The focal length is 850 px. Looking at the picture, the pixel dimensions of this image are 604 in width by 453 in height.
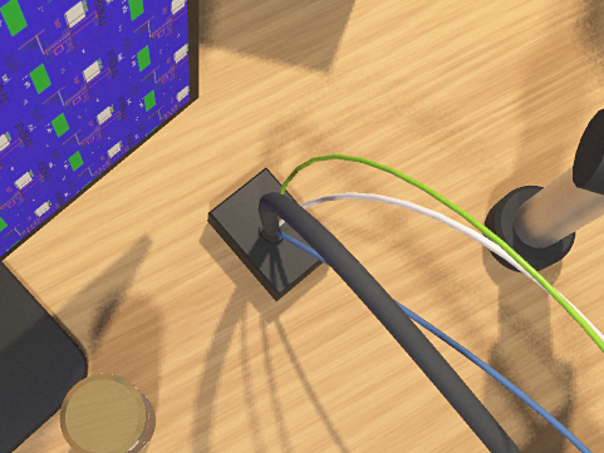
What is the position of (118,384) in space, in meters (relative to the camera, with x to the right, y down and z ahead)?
(-0.115, 0.099, 0.528)

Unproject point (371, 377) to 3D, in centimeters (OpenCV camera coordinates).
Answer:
(5.6, 12.1, 68.3)

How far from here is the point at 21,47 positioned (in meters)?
0.362

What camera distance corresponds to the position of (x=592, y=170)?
52.9 centimetres

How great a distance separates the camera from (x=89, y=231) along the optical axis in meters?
0.686

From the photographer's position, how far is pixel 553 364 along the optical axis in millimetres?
703

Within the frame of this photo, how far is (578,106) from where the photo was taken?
766 millimetres

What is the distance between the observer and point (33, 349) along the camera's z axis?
2.124 feet

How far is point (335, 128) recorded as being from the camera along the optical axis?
734 millimetres

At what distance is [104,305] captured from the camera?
0.672 meters

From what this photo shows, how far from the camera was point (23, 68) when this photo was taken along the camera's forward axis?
1.237 ft
